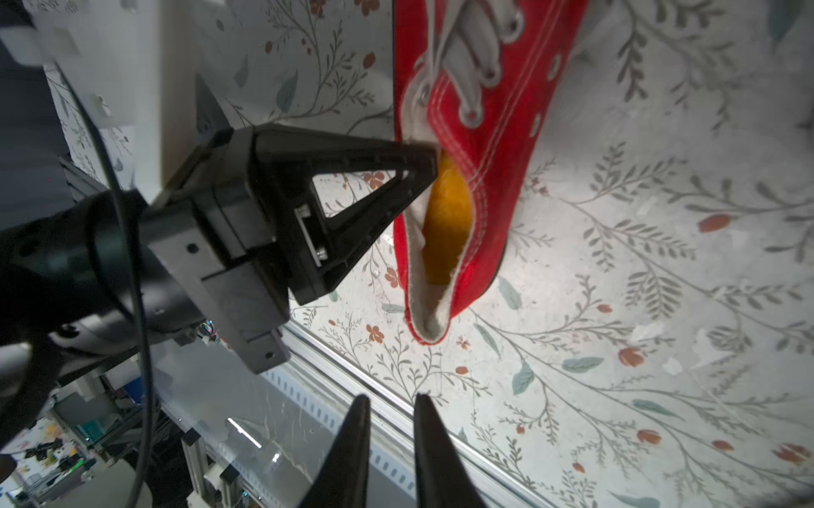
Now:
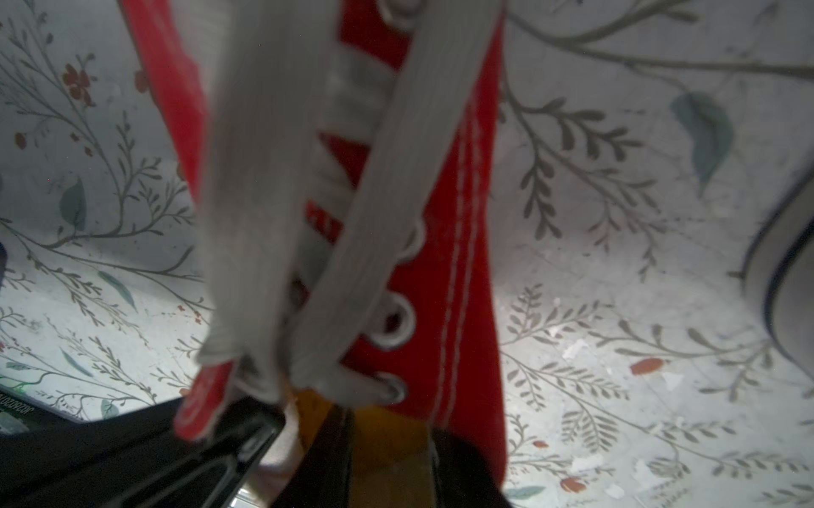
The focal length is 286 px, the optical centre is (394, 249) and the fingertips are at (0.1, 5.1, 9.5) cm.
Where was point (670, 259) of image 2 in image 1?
[743, 114]
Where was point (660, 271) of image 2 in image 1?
[733, 126]
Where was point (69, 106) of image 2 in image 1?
[307, 20]
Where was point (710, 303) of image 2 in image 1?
[779, 156]
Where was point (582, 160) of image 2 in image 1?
[672, 29]
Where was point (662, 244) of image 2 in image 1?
[736, 100]
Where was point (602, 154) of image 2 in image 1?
[689, 23]
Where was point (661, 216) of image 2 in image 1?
[737, 74]
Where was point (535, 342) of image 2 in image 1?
[612, 199]
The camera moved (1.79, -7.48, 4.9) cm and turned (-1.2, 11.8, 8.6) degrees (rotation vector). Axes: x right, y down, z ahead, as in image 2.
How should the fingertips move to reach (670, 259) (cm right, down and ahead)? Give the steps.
In image 1: (743, 114)
Lens distortion: small
Without the rotation = (743, 114) rotated by (1.2, -11.8, -8.6) degrees = (609, 94)
Shift in y = 94 - 259 = -165 px
Pixels from centre = 94 - 249 = -155 px
Depth = (focal length * move down - pixels from centre * move ahead) / shift = (286 * (-7.48) - (-155) * 4.9) / (-165) = (-2139.28 - (-759.5)) / (-165) = -1379.78 / (-165) = 8.4 cm
Right of the camera = (x - centre x) * depth / focal length = (670 - 394) * 8.4 / 286 = 8.1 cm
Down from the camera = (y - centre y) * depth / focal length = (259 - 249) * 8.4 / 286 = 0.3 cm
Offset = (right, down, depth) - fingertips = (8.1, 0.3, 8.4) - (0.1, 5.1, 9.5) = (8.0, -4.8, -1.1) cm
Between the fingers? no
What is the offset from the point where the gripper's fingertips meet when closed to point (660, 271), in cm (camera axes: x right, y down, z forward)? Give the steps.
In image 1: (733, 126)
Lens distortion: small
Without the rotation = (733, 126) rotated by (1.2, -11.8, -8.6) degrees = (603, 104)
Shift in y = 104 - 271 = -167 px
Pixels from centre = 104 - 249 = -145 px
Depth = (focal length * move down - pixels from centre * move ahead) / shift = (286 * (-7.48) - (-145) * 4.9) / (-167) = (-2139.28 - (-710.5)) / (-167) = -1428.78 / (-167) = 8.6 cm
Right of the camera = (x - centre x) * depth / focal length = (660 - 394) * 8.6 / 286 = 8.0 cm
Down from the camera = (y - centre y) * depth / focal length = (271 - 249) * 8.6 / 286 = 0.7 cm
Offset = (right, down, depth) - fingertips = (8.0, 0.7, 8.6) - (0.1, 5.1, 9.5) = (7.9, -4.4, -0.9) cm
Between the fingers? no
